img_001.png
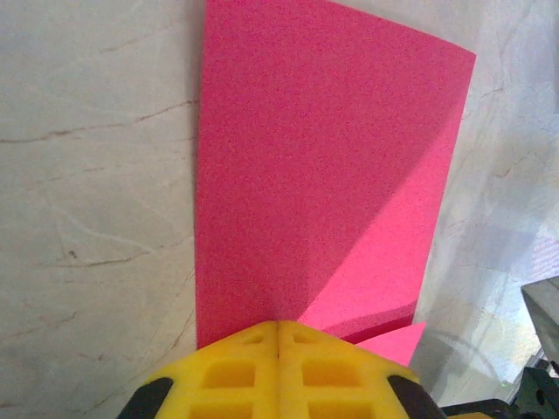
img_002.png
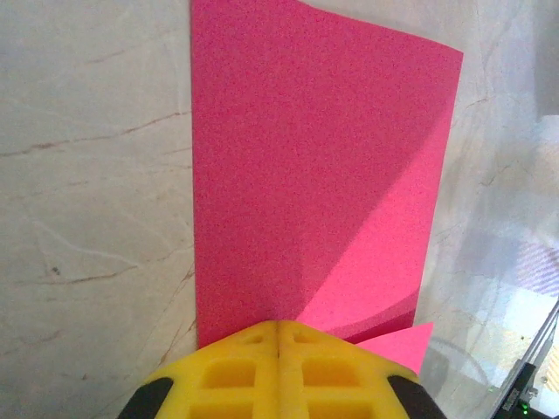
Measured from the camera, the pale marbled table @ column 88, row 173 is 56 millimetres away.
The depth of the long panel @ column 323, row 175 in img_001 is 93 millimetres.
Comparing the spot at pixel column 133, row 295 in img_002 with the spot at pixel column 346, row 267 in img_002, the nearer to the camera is the spot at pixel column 133, row 295 in img_002.
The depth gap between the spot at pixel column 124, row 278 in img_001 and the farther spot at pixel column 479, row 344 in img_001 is 170 millimetres.
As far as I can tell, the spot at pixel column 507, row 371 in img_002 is 358 millimetres from the camera.
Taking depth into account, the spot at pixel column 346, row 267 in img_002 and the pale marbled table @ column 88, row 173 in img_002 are 81 millimetres apart.
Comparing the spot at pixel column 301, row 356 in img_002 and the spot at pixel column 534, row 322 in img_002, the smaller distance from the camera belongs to the spot at pixel column 301, row 356 in img_002.
